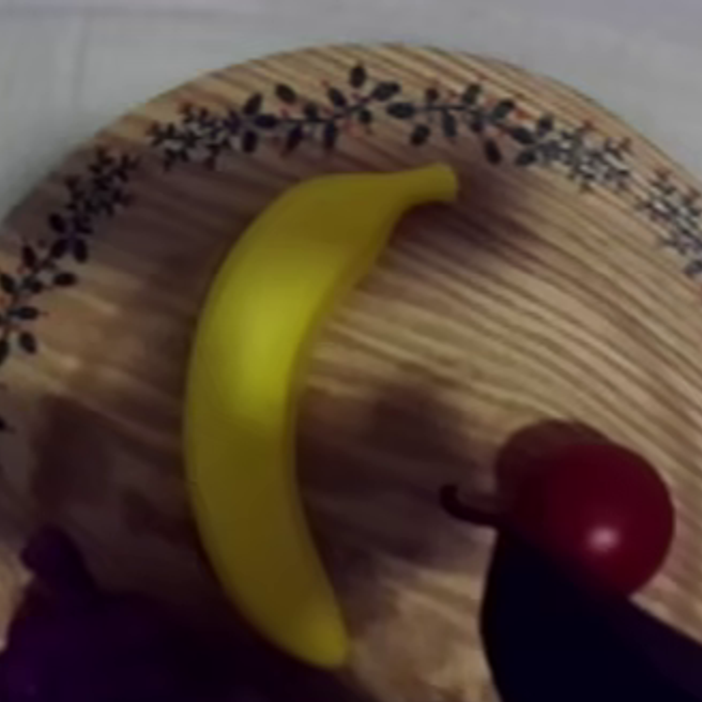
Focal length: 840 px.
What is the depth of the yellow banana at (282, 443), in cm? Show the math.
Physical size ~ 12.9 cm
Edges: (243, 613), (346, 173)
Size in the image = sqrt((346 - 243)**2 + (613 - 173)**2) = 452 px
Depth = focal length * physical size / size in the image = 840 * 12.9 / 452 = 24.0 cm
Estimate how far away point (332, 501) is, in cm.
25.3
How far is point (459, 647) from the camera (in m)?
0.250
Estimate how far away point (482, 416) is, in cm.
24.7
